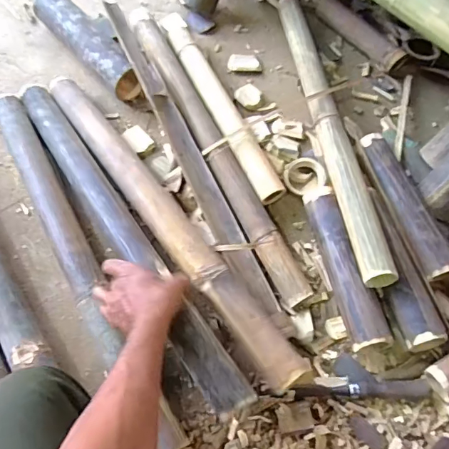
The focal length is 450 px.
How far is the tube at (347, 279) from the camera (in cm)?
70.8
